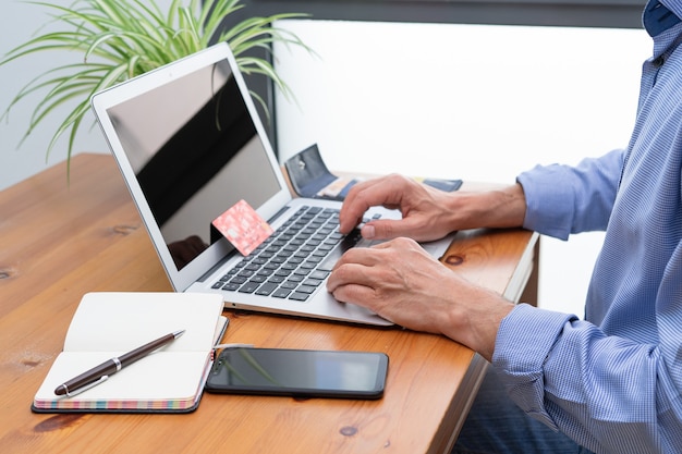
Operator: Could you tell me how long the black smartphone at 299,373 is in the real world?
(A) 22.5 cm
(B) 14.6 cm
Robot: (B)
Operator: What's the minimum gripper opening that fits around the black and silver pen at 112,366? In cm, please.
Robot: 1.2 cm
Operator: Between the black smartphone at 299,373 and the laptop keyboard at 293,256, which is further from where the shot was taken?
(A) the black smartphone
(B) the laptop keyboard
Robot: (B)
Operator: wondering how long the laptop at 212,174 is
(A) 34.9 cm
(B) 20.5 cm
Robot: (A)
